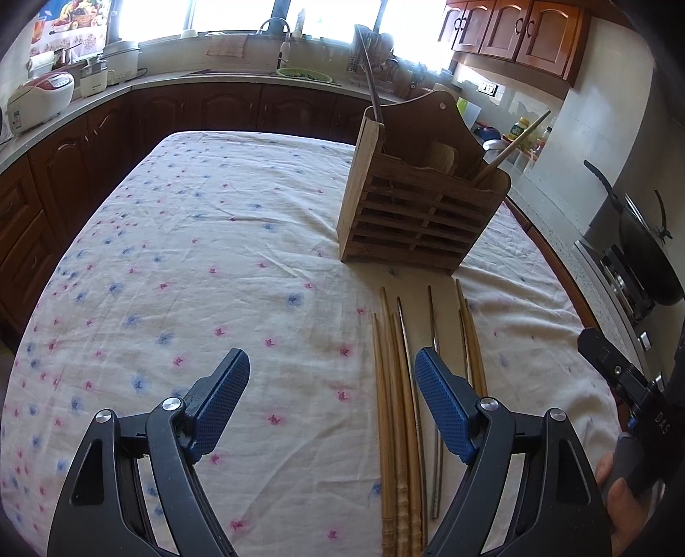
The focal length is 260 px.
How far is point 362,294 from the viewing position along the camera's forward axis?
0.239 meters

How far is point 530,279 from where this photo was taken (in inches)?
13.45

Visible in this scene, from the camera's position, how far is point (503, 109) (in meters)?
1.010

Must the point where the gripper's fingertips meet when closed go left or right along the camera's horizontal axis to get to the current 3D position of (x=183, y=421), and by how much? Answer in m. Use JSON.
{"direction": "left", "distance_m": 0.045}

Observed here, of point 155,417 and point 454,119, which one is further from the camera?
point 454,119

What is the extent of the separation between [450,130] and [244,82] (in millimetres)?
1120

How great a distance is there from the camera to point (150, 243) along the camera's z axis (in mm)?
221

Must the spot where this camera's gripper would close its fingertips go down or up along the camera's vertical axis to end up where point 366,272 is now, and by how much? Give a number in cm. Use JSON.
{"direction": "up", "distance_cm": 4.3}

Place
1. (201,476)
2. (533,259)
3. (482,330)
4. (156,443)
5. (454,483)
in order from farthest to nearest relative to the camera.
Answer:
(533,259) > (482,330) > (454,483) > (201,476) > (156,443)

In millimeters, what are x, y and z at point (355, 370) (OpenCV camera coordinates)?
(19, 66, 188)

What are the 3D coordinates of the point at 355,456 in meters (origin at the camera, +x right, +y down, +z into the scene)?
(0.017, 0.114, 0.144)

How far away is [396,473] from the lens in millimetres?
138

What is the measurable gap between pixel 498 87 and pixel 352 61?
89.2 centimetres

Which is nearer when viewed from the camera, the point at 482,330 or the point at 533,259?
the point at 482,330

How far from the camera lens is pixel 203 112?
3.170 feet

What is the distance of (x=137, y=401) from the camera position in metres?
0.129

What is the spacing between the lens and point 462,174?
9.52 inches

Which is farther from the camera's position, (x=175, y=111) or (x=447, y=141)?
(x=175, y=111)

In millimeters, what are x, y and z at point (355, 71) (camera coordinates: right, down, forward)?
(147, -1211, 1168)

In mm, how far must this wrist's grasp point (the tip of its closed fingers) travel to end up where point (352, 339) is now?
78

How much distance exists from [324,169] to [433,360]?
36.7 cm

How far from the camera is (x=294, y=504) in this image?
11.5 cm

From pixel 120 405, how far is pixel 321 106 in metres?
1.284

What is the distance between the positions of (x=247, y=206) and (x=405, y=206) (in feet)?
0.585

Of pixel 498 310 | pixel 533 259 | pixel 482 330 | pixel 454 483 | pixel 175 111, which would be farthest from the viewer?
pixel 175 111

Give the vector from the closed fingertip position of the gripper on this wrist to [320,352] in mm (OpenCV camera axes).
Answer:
(-7, 18, 61)

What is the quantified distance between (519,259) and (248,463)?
475mm
